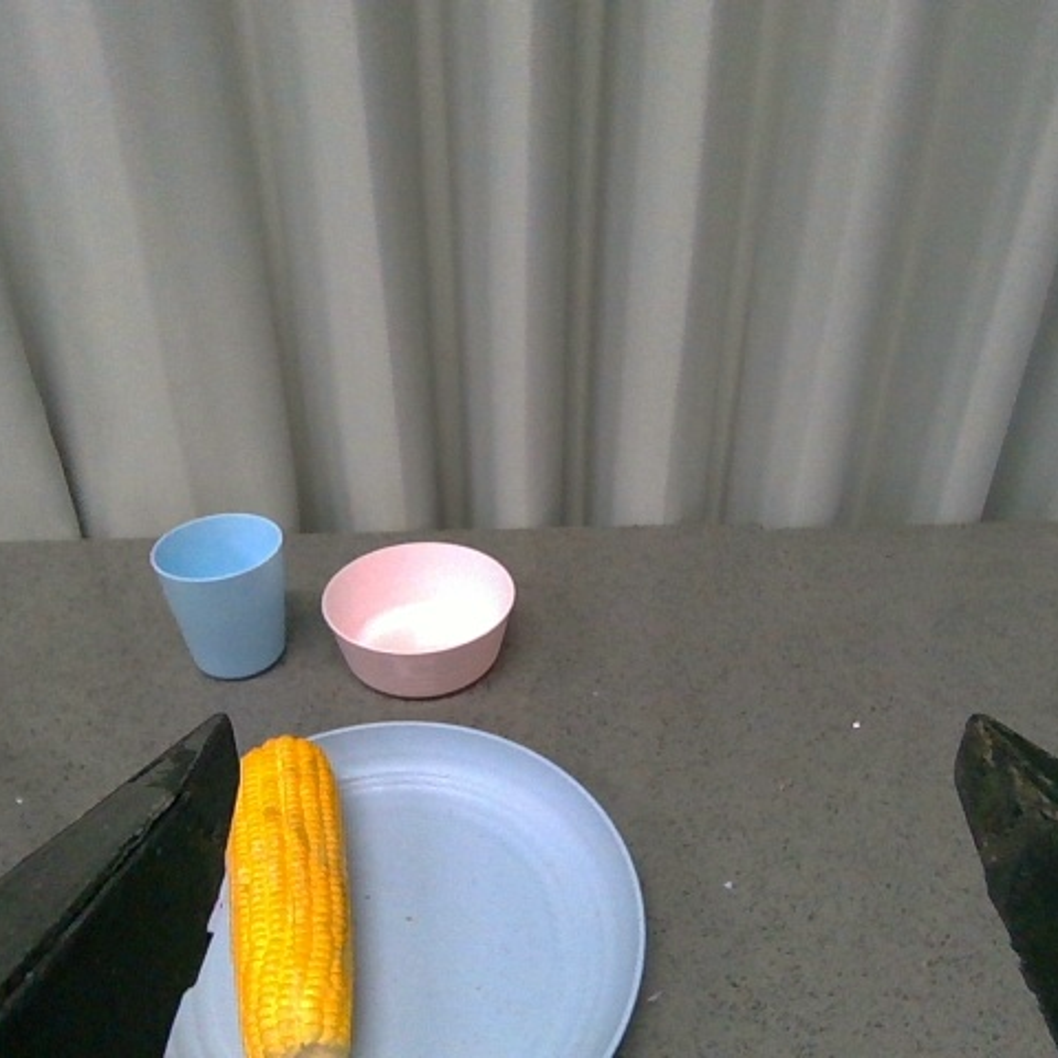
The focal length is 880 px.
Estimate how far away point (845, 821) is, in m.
0.443
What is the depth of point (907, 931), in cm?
38.9
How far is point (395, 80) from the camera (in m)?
0.565
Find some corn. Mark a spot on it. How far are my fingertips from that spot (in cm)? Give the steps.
Where the fingertips would meet: pixel (577, 737), depth ≈ 10.0 cm
Corn: pixel (289, 887), depth ≈ 35.4 cm
Forward = object depth − fingertip depth = 35.4 − 10.0 = 25.4 cm
Right of the fingertips ≈ -9.6 cm
Down from the fingertips ≈ 11.8 cm
Straight-line distance = √(forward² + right² + down²) = √(25.4² + (-9.6)² + 11.8²) = 29.6 cm
